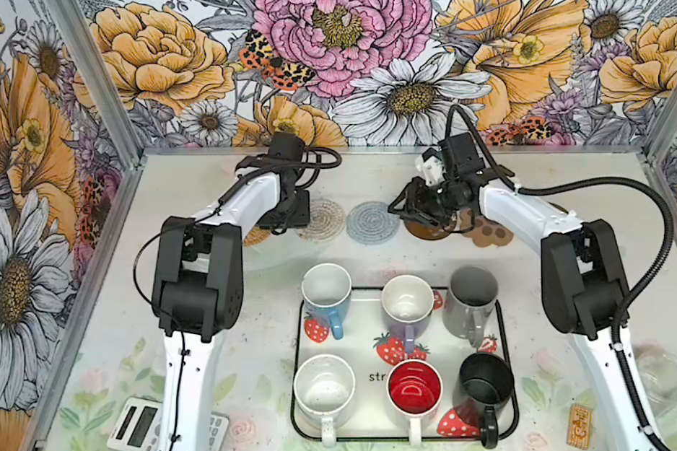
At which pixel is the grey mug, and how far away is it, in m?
(473, 288), 0.908 m
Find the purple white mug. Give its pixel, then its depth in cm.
(408, 299), 93.1 cm
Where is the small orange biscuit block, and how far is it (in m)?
(579, 434), 0.831 m
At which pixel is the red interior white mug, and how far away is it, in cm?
(414, 387), 87.1 cm
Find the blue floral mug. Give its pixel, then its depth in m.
(325, 287), 0.942 m
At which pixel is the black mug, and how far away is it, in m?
(487, 379), 0.880 m
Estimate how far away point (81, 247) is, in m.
1.074
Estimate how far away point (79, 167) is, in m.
1.076
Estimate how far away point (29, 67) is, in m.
0.913
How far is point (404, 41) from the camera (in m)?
1.077
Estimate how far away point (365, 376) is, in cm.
90.4
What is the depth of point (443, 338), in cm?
95.7
